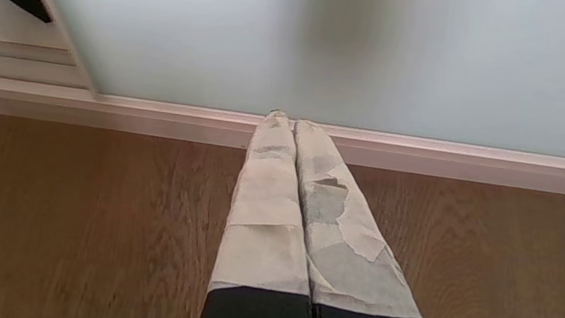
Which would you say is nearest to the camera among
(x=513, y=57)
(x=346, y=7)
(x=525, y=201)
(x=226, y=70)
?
(x=346, y=7)

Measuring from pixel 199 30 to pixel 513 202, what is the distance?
0.569 metres

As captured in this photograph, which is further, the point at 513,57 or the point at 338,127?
the point at 338,127

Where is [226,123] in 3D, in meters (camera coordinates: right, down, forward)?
(-0.089, -0.055, 0.729)

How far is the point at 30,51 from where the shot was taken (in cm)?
74.1

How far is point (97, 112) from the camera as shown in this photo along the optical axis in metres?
0.737

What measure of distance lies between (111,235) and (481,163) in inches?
22.59

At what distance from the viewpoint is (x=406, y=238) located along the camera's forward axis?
2.437 ft

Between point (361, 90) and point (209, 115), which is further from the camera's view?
point (209, 115)

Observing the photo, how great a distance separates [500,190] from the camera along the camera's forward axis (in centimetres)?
79.2

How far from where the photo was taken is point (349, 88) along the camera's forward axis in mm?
619

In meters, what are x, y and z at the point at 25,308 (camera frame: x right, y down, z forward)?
(-0.366, 0.212, 0.641)

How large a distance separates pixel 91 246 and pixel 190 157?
0.671ft

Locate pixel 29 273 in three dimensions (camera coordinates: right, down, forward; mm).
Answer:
(-370, 167, 661)

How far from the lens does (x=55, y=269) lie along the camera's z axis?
0.667 m

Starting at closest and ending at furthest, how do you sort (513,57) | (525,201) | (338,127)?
(513,57) → (338,127) → (525,201)

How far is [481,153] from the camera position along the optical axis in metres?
0.722

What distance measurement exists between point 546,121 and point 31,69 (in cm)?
75.9

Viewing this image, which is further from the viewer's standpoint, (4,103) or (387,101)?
(4,103)

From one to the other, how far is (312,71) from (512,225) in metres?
0.424

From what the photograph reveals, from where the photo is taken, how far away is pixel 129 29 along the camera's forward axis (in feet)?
1.843

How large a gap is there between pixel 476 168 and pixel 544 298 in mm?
211

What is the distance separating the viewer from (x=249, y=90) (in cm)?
65.0
